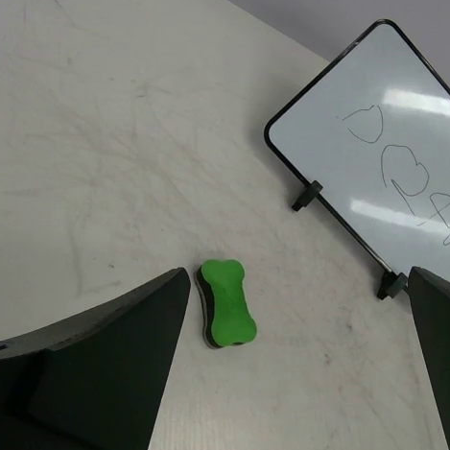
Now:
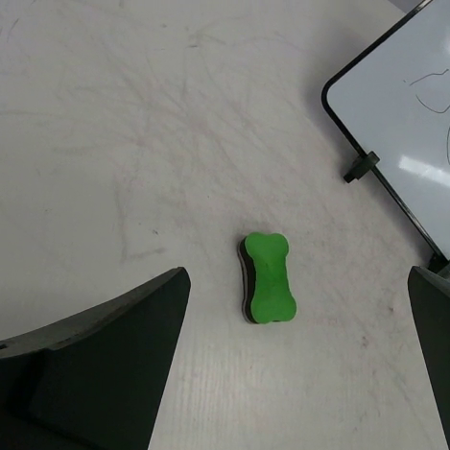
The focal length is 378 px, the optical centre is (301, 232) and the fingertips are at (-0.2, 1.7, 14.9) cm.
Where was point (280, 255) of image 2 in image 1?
[237, 279]
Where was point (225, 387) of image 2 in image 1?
[190, 414]
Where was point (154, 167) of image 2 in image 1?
[108, 205]
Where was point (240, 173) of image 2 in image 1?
[192, 207]
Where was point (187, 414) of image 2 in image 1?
[153, 446]
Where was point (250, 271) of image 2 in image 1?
[209, 296]
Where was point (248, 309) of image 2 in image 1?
[208, 333]
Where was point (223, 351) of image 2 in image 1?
[186, 379]
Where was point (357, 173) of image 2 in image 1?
[303, 201]
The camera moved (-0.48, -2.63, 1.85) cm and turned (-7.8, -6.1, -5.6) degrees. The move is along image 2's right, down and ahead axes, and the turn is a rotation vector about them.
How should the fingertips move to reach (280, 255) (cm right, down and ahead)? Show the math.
Match in image 1: (237, 279)
Lens distortion: small
With the camera's turn undone = (237, 279) rotated by (7.8, 6.1, 5.6) degrees = (276, 223)
Disparity in y = 223 - 255 = -32 px
Pixels from centre = 223 - 232 = -9 px
Depth = (focal length * move down - pixels from centre * move ahead) / disparity = (378 * (-2.63) - (-9) * 1.85) / (-32) = (-994.14 - (-16.65)) / (-32) = -977.49 / (-32) = 30.5 cm
Right of the camera = (x - centre x) * depth / focal length = (280 - 301) * 30.5 / 378 = -1.7 cm
Down from the camera = (y - centre y) * depth / focal length = (255 - 232) * 30.5 / 378 = 1.9 cm
Offset = (right, down, depth) - fingertips = (-1.7, 1.9, 30.5) - (-0.2, 1.7, 14.9) = (-1.5, 0.2, 15.6) cm
Between the fingers? no
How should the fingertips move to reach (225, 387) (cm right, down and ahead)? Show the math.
Match in image 1: (190, 414)
Lens distortion: small
With the camera's turn undone = (190, 414) rotated by (7.8, 6.1, 5.6) degrees = (224, 342)
Disparity in y = 342 - 387 = -45 px
Pixels from centre = 342 - 232 = 110 px
Depth = (focal length * move down - pixels from centre * move ahead) / disparity = (378 * (-2.63) - 110 * 1.85) / (-45) = (-994.14 - 203.5) / (-45) = -1197.64 / (-45) = 26.6 cm
Right of the camera = (x - centre x) * depth / focal length = (225 - 301) * 26.6 / 378 = -5.3 cm
Down from the camera = (y - centre y) * depth / focal length = (387 - 232) * 26.6 / 378 = 10.9 cm
Offset = (right, down, depth) - fingertips = (-5.3, 10.9, 26.6) - (-0.2, 1.7, 14.9) = (-5.1, 9.2, 11.7) cm
Between the fingers? no
